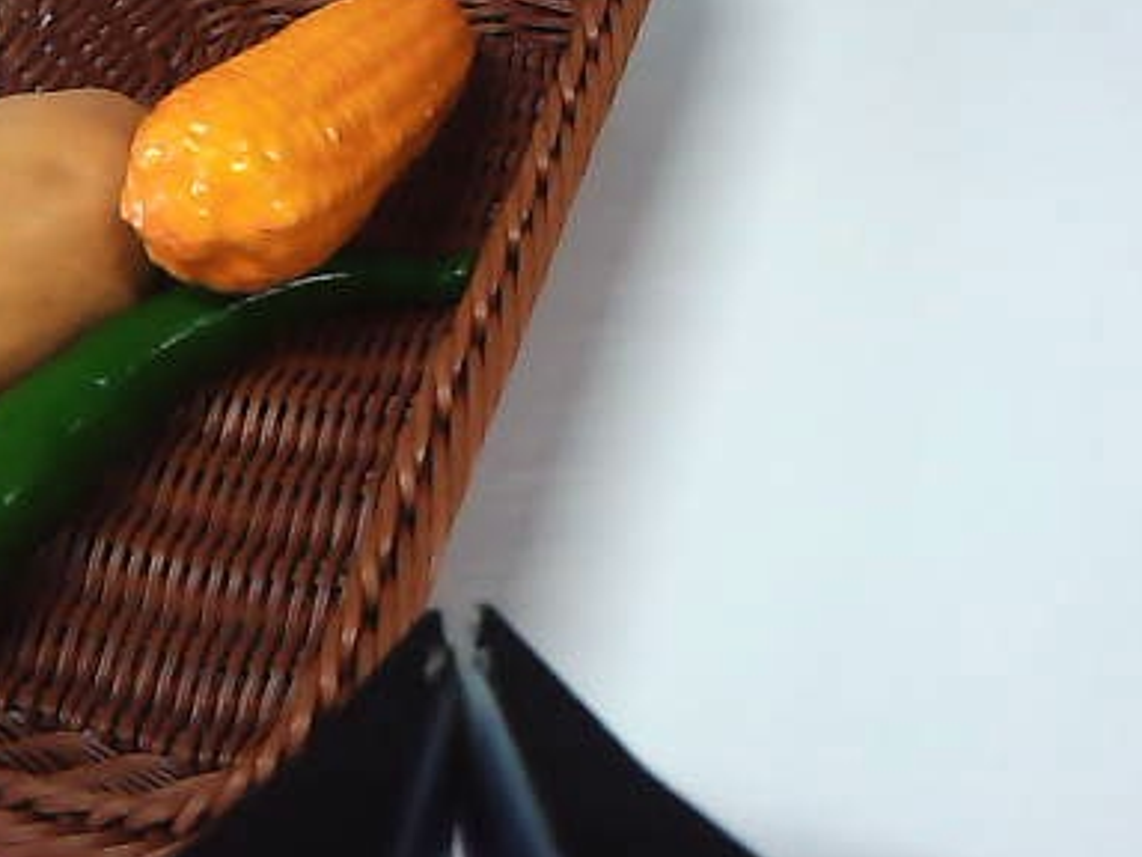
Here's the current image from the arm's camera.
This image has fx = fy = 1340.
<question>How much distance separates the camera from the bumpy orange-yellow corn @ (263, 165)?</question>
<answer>It's roughly 0.283 m from the lens.</answer>
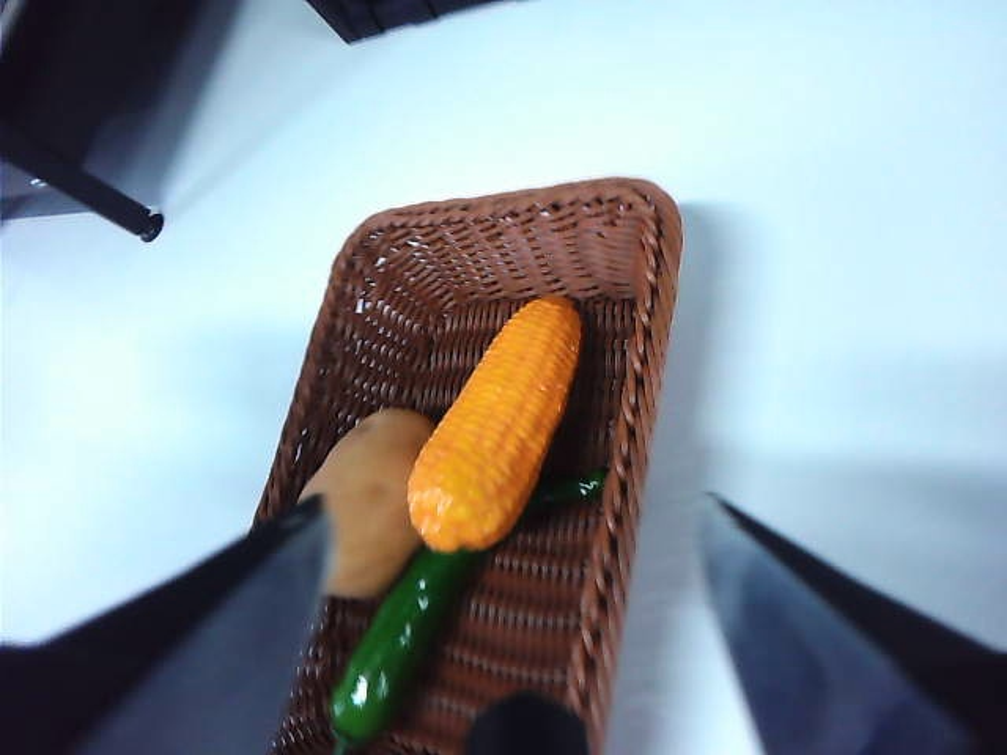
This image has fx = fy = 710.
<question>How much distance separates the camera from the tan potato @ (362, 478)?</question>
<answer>It's roughly 0.319 m from the lens.</answer>
